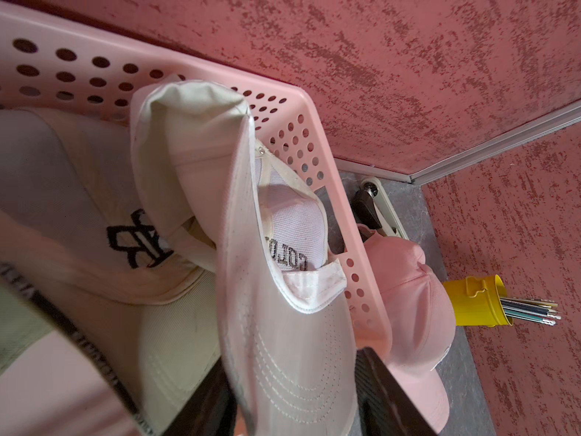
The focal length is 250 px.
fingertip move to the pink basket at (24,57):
left 14 cm, then up 10 cm, then forward 8 cm
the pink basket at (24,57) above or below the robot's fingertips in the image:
above
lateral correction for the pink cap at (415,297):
right
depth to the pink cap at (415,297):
28 cm
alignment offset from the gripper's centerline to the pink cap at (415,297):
right 13 cm, then down 11 cm
